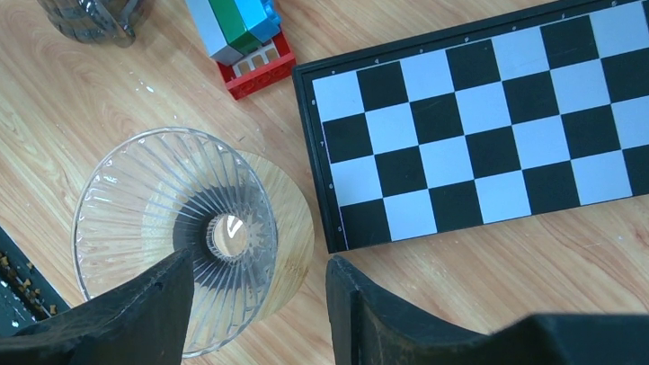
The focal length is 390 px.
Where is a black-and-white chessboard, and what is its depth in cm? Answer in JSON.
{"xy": [482, 126], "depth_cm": 30.0}
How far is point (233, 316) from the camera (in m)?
0.164
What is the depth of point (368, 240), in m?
0.311
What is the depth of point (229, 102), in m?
0.367
